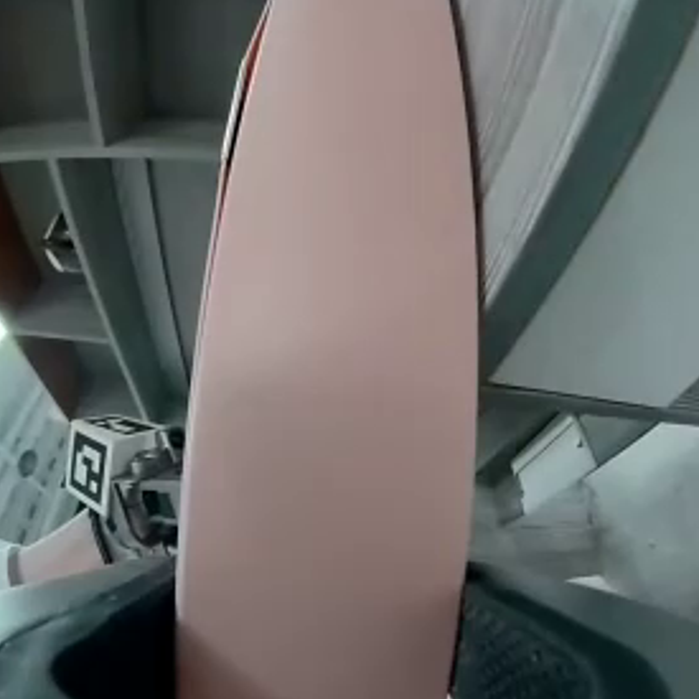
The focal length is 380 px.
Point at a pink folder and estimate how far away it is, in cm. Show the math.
Location: (331, 405)
Edge pixels: (200, 339), (474, 356)
Span in the image = √((474 - 200)² + (356 - 339)²) = 275 px
Actual span ≈ 5.5 cm
Depth = focal length · actual span / span in the image = 380 · 5.5 / 275 = 7.6 cm
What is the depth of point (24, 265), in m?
0.588
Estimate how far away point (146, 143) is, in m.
0.359
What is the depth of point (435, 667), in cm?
6.7
